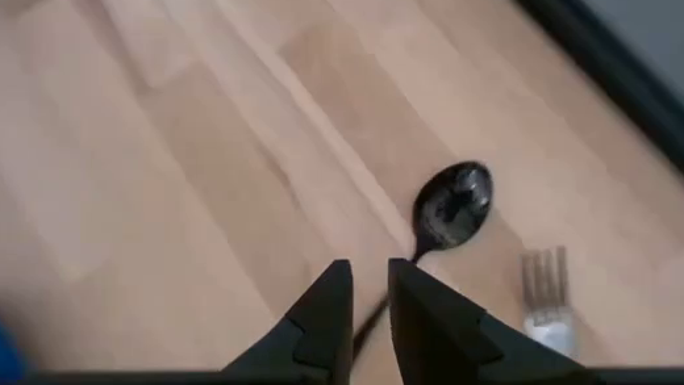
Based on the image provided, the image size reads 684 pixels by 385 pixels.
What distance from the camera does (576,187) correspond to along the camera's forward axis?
23.6cm

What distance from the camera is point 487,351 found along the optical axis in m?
0.06

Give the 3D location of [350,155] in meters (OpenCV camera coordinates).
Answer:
(0.005, -0.021, 0.248)

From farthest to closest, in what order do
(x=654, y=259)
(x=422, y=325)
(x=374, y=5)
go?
(x=374, y=5) → (x=654, y=259) → (x=422, y=325)

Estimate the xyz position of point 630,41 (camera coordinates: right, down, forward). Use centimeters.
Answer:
(15.9, -8.3, 23.8)

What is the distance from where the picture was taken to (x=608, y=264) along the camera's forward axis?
0.738 ft

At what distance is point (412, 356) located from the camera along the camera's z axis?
0.275 feet

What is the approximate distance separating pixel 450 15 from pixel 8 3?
0.29 metres

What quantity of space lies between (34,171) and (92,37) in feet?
0.31

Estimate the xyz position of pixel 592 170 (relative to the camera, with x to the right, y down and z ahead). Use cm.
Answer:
(13.8, -1.2, 23.8)

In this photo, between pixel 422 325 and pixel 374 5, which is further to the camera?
pixel 374 5

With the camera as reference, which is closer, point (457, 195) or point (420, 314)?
point (420, 314)

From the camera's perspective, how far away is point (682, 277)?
0.725ft

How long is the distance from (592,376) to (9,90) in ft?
1.11

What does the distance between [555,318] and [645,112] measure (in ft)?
0.41

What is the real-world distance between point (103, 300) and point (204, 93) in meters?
0.13

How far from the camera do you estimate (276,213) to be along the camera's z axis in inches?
9.51

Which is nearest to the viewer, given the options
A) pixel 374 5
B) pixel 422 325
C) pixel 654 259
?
pixel 422 325

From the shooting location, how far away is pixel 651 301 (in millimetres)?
219

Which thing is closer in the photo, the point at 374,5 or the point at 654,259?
the point at 654,259

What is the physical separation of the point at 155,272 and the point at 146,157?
0.07 meters

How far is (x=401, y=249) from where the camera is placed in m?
0.23

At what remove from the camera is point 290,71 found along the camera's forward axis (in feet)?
0.86
